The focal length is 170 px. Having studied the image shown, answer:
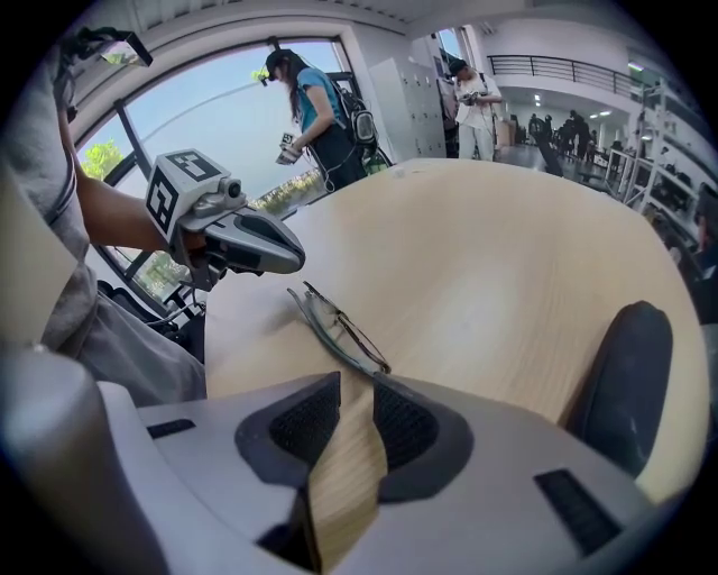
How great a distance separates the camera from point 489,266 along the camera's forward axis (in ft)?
0.57

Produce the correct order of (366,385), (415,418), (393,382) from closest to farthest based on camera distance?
1. (415,418)
2. (393,382)
3. (366,385)

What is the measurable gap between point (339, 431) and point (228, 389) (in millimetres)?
153

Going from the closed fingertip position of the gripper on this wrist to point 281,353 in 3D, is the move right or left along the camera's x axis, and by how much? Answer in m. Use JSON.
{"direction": "left", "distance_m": 0.084}

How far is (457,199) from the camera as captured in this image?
0.31 m

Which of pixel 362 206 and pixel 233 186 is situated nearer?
pixel 233 186

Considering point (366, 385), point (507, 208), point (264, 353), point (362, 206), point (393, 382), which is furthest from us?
point (362, 206)

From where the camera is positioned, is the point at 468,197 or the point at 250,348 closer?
the point at 250,348

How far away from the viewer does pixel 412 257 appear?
22.3 centimetres

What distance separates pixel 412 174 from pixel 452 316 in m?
0.54

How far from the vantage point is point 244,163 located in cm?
122.0

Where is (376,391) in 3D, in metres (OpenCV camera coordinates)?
(0.010, 0.067, 0.099)

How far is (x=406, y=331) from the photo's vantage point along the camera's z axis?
0.511ft

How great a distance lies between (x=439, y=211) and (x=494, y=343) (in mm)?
257

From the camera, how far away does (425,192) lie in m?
0.36

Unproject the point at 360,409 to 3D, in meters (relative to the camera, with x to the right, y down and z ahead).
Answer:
(0.000, 0.097, 0.118)

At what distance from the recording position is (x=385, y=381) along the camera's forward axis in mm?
96

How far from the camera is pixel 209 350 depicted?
20.8 cm

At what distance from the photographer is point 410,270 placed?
0.21 m

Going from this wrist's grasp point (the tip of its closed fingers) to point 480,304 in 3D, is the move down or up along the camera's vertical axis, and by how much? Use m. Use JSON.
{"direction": "up", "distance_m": 0.036}

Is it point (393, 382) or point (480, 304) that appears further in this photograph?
point (480, 304)

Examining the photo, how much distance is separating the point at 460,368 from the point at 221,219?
0.877ft

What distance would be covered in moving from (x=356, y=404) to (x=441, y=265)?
0.587 ft

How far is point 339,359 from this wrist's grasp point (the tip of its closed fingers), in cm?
5.2

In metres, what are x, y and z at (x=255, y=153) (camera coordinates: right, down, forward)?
(-1.013, -1.297, 1.223)

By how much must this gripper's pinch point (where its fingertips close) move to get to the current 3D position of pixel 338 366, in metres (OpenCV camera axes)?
(-0.014, 0.021, 0.043)

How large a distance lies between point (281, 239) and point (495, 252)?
271 mm
